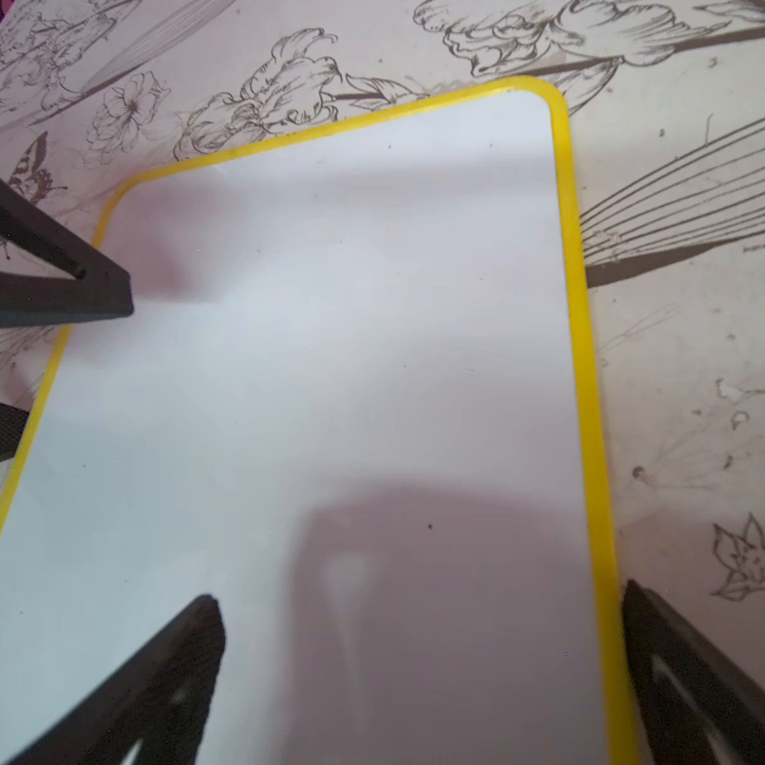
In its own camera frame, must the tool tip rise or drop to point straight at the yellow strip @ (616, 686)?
Down in the wrist-cam view.
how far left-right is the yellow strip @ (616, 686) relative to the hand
Roughly 4.3cm right.
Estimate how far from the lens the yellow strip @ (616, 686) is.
Approximately 9.5cm.
